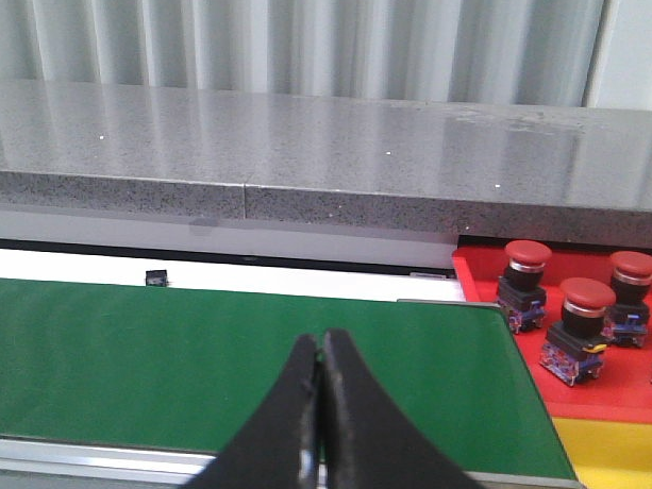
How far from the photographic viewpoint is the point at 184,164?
58.5 centimetres

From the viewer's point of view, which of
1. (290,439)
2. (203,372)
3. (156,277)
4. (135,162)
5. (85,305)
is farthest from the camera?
(135,162)

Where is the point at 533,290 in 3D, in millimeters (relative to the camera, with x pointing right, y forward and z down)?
(180, 461, 40)

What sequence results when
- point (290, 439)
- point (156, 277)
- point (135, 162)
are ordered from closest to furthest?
point (290, 439) → point (156, 277) → point (135, 162)

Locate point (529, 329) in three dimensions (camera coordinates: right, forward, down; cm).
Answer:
(17.9, 47.0, 7.4)

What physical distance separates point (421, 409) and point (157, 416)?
0.139m

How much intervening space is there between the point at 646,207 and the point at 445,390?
1.108 feet

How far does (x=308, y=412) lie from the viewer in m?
0.081

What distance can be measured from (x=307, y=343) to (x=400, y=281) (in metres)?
0.460

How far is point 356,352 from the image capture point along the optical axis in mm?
101

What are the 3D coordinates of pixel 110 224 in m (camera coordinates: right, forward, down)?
(-0.238, 0.577, -0.022)

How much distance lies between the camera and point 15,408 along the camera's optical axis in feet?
0.905

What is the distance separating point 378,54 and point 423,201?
53.5 centimetres

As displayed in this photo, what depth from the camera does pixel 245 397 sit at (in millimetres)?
290

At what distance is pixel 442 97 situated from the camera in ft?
3.274

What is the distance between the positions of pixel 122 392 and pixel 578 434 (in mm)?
276

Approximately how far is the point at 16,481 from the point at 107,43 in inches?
33.69

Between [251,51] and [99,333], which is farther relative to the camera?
[251,51]

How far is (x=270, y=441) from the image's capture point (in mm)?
73

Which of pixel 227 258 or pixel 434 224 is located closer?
pixel 434 224

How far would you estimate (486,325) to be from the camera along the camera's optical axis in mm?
362

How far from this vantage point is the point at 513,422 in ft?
0.920

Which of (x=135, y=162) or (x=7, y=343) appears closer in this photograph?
(x=7, y=343)
